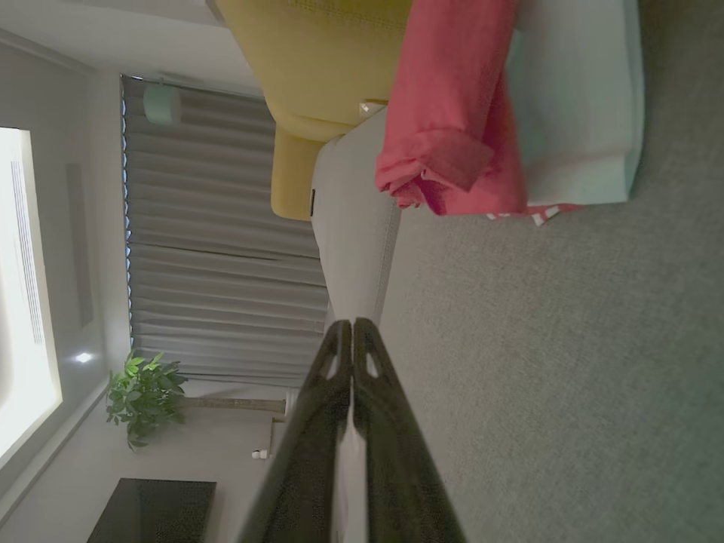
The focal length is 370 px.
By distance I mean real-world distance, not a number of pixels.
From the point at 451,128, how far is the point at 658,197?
7.5 cm

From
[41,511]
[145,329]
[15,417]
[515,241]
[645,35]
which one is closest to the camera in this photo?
[645,35]

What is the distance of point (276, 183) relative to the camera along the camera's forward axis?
112.92 inches

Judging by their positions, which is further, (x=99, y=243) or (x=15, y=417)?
(x=99, y=243)

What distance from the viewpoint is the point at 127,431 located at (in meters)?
3.05

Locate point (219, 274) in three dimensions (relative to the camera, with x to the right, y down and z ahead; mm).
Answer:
(-1485, 37, 3824)

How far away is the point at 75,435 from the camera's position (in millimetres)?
3002

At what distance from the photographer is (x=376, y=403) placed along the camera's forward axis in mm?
72

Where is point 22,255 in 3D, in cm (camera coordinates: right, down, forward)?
(-253.9, -12.8, 264.5)

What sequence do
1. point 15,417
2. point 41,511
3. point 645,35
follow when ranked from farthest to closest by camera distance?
point 15,417 > point 41,511 > point 645,35

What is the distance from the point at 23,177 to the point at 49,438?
6.974 feet

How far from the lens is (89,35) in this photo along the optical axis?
197.8cm

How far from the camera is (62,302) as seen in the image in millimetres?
3083

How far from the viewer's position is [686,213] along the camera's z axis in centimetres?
12.0

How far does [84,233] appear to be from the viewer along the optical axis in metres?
3.36

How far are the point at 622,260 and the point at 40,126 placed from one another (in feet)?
12.11

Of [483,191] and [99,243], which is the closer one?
[483,191]

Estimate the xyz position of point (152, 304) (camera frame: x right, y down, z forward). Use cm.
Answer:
(-220.1, 34.4, 380.9)

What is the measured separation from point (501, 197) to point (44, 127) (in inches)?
145.06

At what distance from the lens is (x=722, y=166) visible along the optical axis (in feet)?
0.36

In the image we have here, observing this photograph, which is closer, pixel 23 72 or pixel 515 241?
pixel 515 241

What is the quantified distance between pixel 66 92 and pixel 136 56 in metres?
1.02

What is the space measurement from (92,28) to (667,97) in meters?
2.53
